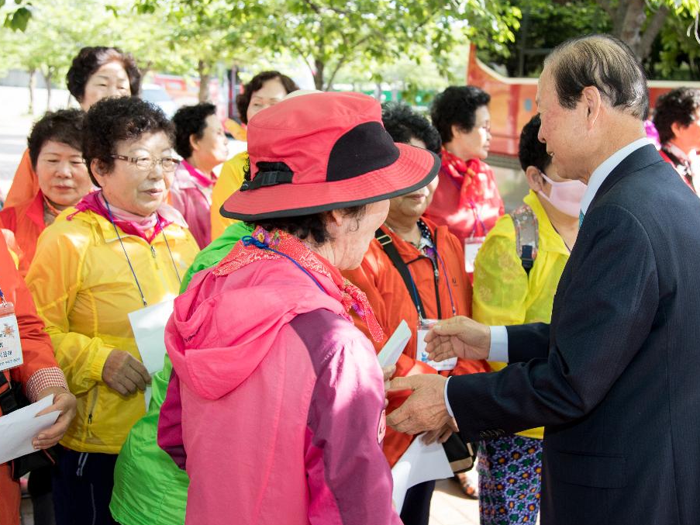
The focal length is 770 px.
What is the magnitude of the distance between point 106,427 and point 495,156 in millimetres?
11984

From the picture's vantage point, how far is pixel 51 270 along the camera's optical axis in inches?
113

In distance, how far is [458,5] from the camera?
290 inches

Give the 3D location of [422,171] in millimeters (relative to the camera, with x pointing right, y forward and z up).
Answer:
(173, 1850, 218)

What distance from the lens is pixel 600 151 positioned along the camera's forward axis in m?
2.15

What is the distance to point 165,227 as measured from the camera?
3.23m

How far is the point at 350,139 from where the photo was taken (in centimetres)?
175

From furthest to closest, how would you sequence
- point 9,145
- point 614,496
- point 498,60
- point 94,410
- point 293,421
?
point 9,145
point 498,60
point 94,410
point 614,496
point 293,421

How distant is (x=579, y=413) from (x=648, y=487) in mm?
254

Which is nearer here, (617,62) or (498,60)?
(617,62)

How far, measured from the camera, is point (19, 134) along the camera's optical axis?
32739mm

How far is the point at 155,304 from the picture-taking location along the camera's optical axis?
9.73 feet

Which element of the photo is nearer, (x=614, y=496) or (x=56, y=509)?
(x=614, y=496)

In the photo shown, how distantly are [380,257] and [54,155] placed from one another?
2.10 metres

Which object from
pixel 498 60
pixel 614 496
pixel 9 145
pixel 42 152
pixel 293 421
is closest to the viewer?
pixel 293 421

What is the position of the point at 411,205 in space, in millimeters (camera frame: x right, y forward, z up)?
(249, 3130, 230)

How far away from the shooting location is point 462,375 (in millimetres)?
2291

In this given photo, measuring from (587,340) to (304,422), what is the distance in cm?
82

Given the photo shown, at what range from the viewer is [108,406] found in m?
2.93

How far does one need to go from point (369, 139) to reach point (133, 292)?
5.06 ft

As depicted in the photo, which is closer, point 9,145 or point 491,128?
point 491,128

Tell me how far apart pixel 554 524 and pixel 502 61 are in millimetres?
12126

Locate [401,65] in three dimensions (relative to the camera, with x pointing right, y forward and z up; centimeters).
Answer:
(285, 4277, 1095)
